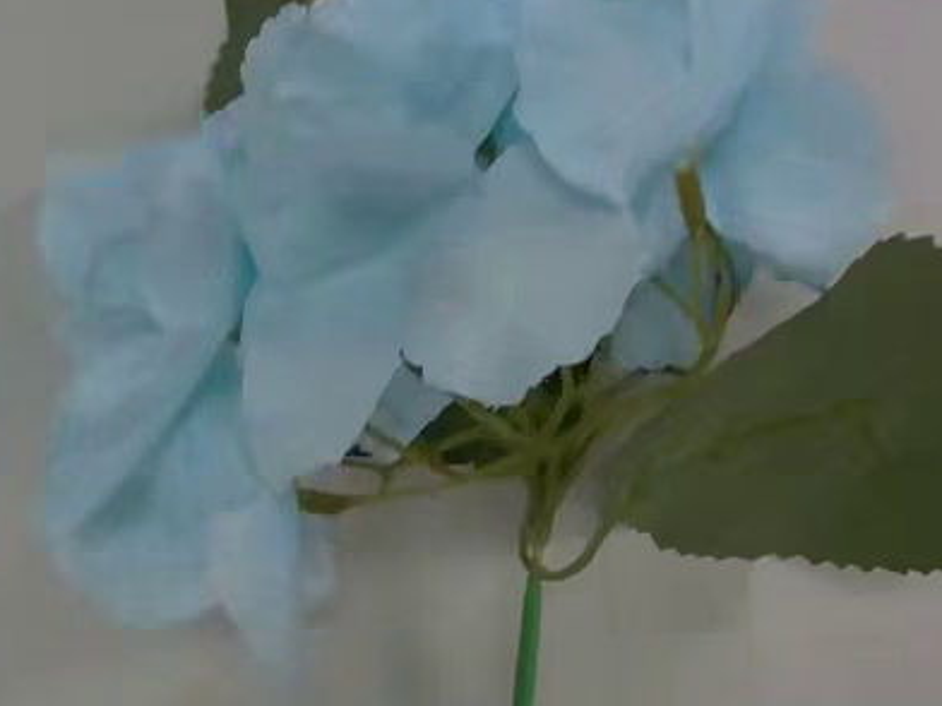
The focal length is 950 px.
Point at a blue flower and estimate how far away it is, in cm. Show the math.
Position in the image: (152, 486)
Edge pixels: (110, 168), (189, 617)
Size in pixels = sqrt((189 - 110)**2 + (617 - 168)**2) = 456 px
Physical size ~ 6.6 cm
Depth = focal length * physical size / size in pixels = 950 * 6.6 / 456 = 13.8 cm
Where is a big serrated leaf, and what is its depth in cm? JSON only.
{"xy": [750, 464], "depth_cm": 21.1}
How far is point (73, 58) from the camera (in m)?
0.18
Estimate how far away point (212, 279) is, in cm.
13.0
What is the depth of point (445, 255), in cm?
12.1
